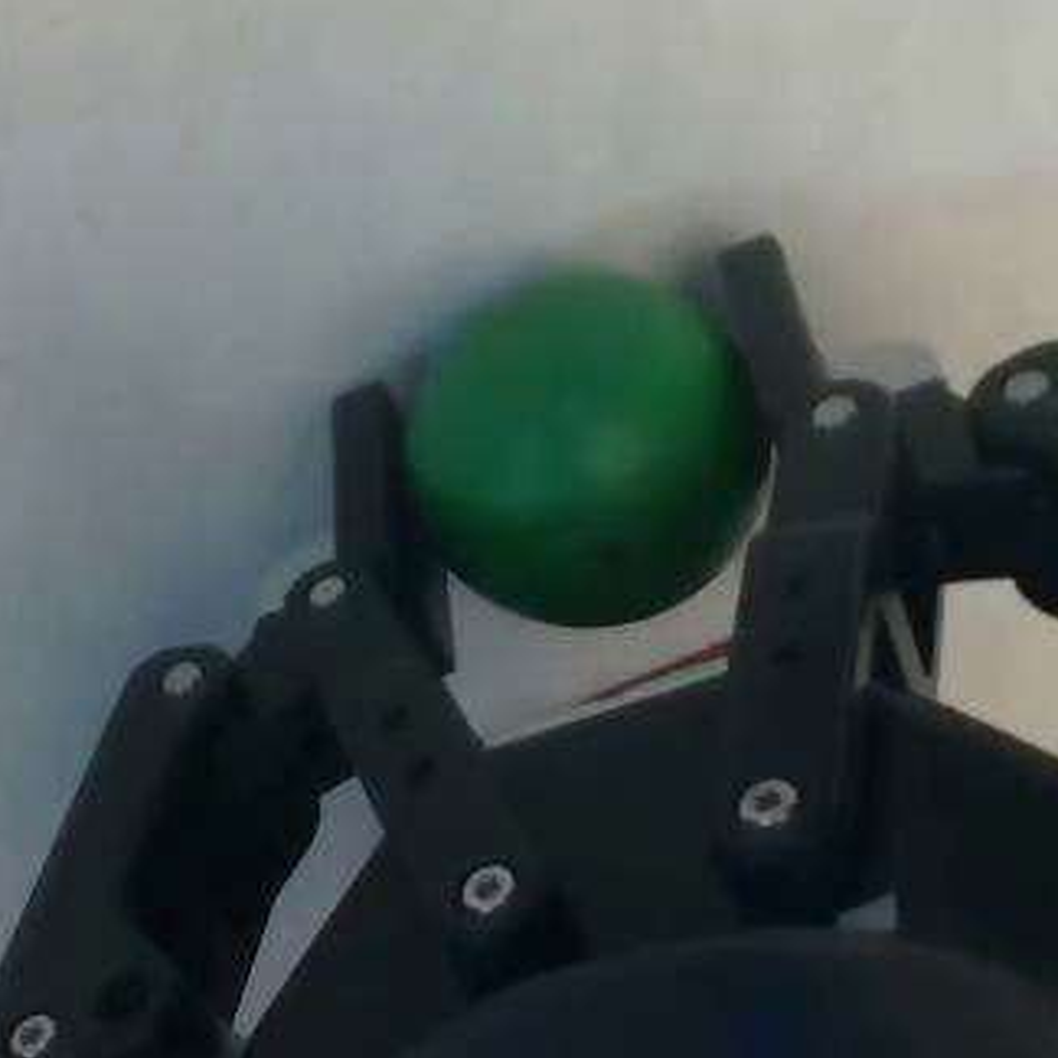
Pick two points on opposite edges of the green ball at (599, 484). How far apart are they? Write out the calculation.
Real span ≈ 4.5 cm
Edges: (523, 281), (649, 617)
Span in pixels = sqrt((649 - 523)^2 + (617 - 281)^2) = 359 px
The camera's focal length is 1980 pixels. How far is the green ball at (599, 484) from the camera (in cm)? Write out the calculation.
Distance = focal length * real span / span in pixels = 1980 * 4.5 / 359 = 24.8 cm
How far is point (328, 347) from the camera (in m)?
0.261
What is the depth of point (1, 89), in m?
0.237
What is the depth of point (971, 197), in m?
0.254
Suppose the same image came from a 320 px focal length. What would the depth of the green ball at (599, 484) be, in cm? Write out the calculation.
Distance = focal length * real span / span in pixels = 320 * 4.5 / 359 = 4.0 cm
